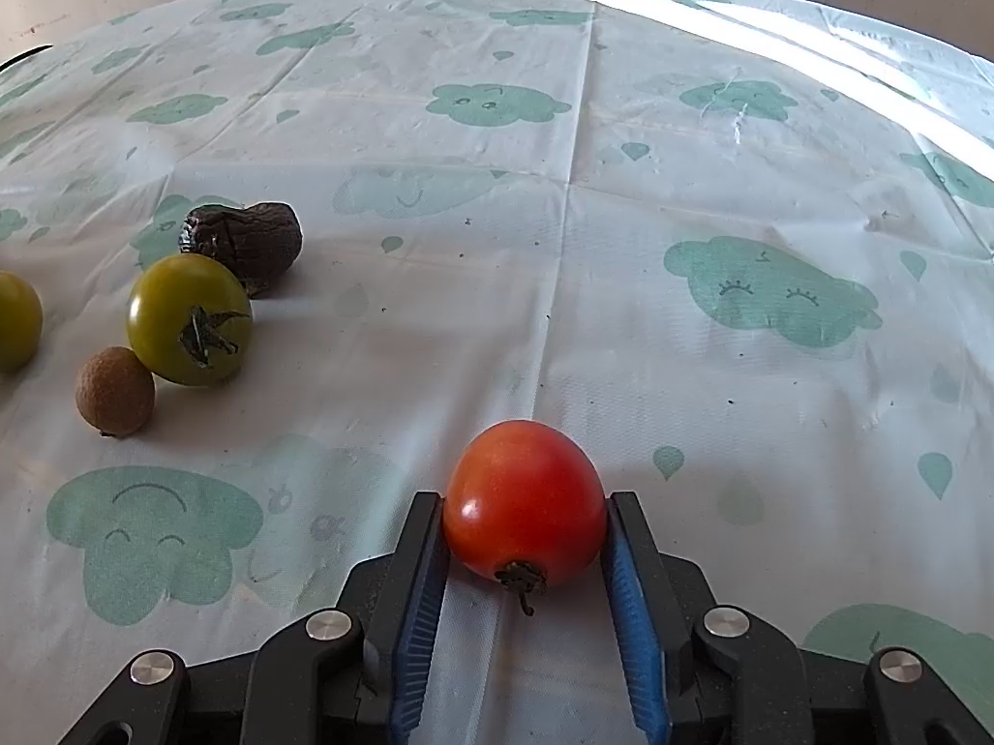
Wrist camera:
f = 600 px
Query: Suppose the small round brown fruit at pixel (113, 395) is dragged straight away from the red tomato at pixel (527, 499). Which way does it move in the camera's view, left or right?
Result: left
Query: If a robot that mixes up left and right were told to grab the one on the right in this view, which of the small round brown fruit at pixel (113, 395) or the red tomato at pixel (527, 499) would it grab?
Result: the small round brown fruit
